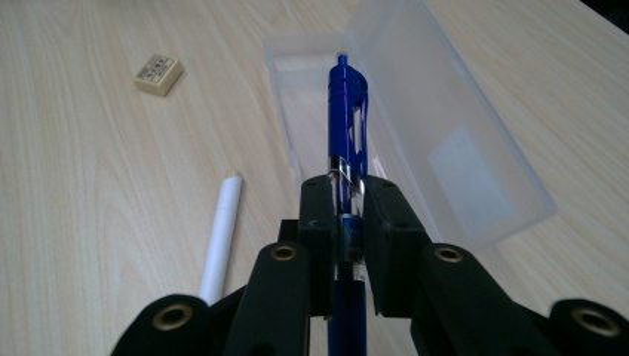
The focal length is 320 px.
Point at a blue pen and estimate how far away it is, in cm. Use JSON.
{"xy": [347, 101], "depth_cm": 10.4}
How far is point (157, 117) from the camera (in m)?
0.242
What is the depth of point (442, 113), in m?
0.185
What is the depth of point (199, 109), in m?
0.250
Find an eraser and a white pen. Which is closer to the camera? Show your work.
Eraser: pixel (160, 71), depth ≈ 24.8 cm
White pen: pixel (211, 291), depth ≈ 17.6 cm
Comparison: 17.6 < 24.8
Answer: white pen
